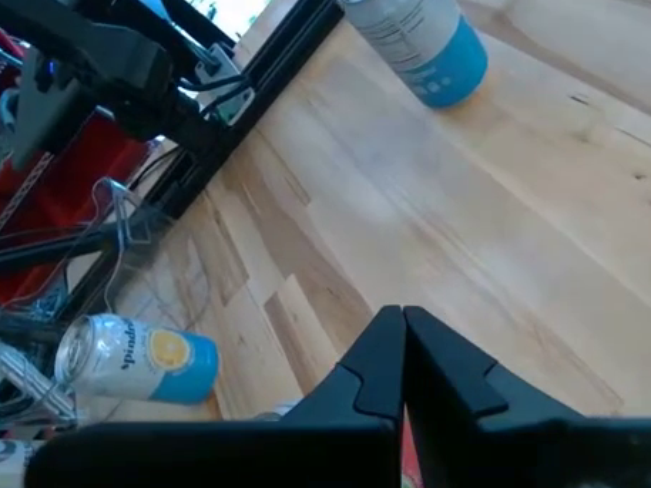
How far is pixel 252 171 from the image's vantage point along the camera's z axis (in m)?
0.536

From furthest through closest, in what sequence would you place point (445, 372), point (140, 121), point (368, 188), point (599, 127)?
point (140, 121) → point (368, 188) → point (599, 127) → point (445, 372)

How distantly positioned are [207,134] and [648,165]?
0.457 meters

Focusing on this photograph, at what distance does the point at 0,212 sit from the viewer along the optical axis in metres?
2.194

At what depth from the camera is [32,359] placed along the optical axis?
2.069ft

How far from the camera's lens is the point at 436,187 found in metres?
0.356

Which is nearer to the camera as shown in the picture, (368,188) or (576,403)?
(576,403)

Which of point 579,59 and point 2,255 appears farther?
point 2,255

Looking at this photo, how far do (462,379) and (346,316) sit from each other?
0.305 metres

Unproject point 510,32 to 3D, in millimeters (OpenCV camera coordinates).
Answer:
(149, -171, 361)

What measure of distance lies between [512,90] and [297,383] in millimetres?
287

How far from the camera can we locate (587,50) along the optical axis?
1.015 feet

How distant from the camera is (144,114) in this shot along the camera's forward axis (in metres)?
0.500

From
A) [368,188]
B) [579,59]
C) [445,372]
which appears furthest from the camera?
[368,188]

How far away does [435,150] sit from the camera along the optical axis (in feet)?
1.216

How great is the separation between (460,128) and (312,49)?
0.842 feet

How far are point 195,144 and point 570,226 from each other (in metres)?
0.428

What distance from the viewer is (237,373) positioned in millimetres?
432

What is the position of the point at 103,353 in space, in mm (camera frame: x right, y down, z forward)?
(-171, 85, 371)

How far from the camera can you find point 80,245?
1.902ft

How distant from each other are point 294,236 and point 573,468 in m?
0.416

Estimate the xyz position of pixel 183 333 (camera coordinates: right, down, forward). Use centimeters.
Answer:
(-13.0, 8.3, 43.7)

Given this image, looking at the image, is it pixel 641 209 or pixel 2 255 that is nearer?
pixel 641 209
